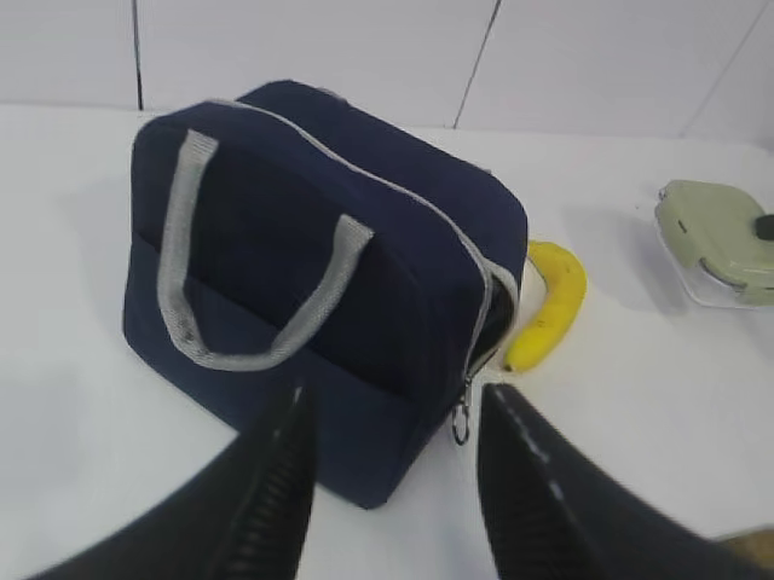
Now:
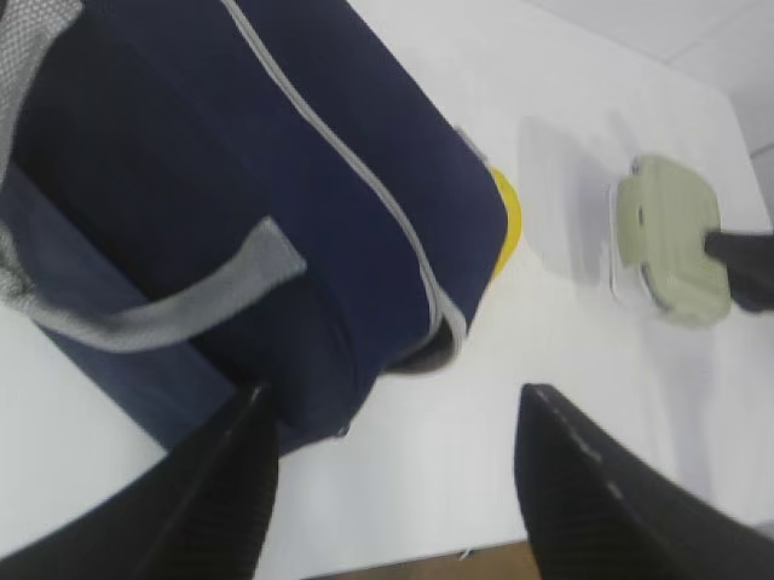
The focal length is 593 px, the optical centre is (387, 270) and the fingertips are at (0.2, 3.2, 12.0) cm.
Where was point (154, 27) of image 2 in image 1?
[254, 136]
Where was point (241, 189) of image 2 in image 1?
[325, 207]
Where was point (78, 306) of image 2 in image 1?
[243, 351]
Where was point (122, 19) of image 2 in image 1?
[237, 136]
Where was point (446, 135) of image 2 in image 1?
[457, 163]
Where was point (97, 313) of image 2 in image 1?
[256, 350]
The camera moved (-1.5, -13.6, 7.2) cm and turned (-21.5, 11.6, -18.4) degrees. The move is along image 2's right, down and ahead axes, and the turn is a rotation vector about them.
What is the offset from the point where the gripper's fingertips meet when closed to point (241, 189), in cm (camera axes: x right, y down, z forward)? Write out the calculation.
In image 1: (325, 207)
Lens distortion: small
Without the rotation = (325, 207) rotated by (21.5, -11.6, 18.4) degrees = (251, -86)
Disparity in y = -86 − 189 = -275 px
Pixels from centre = -86 − 270 = -356 px
Depth = (focal length × move down − pixels from centre × move ahead) / disparity = (593 × (-13.6) − (-356) × 7.2) / (-275) = (-8064.8 − (-2563.2)) / (-275) = -5501.6 / (-275) = 20.0 cm
Right of the camera = (x − centre x) × depth / focal length = (241 − 387) × 20.0 / 593 = -4.9 cm
Down from the camera = (y − centre y) × depth / focal length = (189 − 270) × 20.0 / 593 = -2.7 cm
From the fingertips = (right, down, depth) − fingertips = (-4.9, -2.7, 20.0) − (0.2, 3.2, 12.0) = (-5.1, -5.9, 8.0) cm
Between the fingers? no
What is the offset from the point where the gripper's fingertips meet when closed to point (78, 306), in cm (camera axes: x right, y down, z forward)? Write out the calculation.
In image 1: (243, 351)
Lens distortion: small
Without the rotation = (243, 351) rotated by (21.5, -11.6, 18.4) degrees = (117, 48)
Disparity in y = 48 − 306 = -258 px
Pixels from centre = 48 − 270 = -222 px
Depth = (focal length × move down − pixels from centre × move ahead) / disparity = (593 × (-13.6) − (-222) × 7.2) / (-258) = (-8064.8 − (-1598.4)) / (-258) = -6466.4 / (-258) = 25.1 cm
Right of the camera = (x − centre x) × depth / focal length = (78 − 387) × 25.1 / 593 = -13.1 cm
Down from the camera = (y − centre y) × depth / focal length = (306 − 270) × 25.1 / 593 = 1.5 cm
From the fingertips = (right, down, depth) − fingertips = (-13.1, 1.5, 25.1) − (0.2, 3.2, 12.0) = (-13.3, -1.7, 13.1) cm
Between the fingers? no
